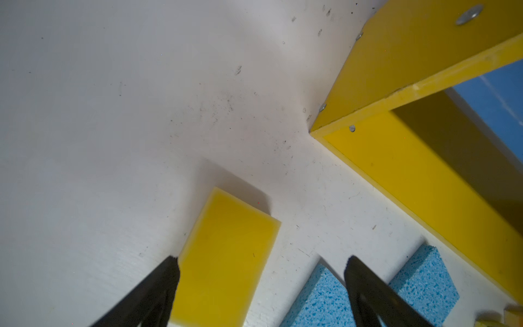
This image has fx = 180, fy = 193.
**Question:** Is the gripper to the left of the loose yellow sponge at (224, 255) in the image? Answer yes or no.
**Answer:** No.

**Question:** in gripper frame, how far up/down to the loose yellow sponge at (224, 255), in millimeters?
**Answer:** down: 46

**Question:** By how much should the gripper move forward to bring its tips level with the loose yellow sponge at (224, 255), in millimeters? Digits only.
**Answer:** 41

